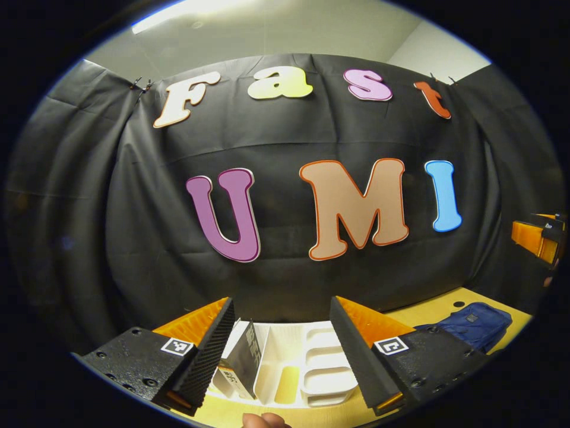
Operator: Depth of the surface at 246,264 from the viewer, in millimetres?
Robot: 551 millimetres
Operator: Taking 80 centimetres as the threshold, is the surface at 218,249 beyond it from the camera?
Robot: No
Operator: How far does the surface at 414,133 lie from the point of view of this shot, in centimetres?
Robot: 52.1 centimetres
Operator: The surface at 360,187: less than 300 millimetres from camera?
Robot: No
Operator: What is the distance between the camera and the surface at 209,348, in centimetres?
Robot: 7.1 centimetres
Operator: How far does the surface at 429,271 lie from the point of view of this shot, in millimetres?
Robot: 539 millimetres
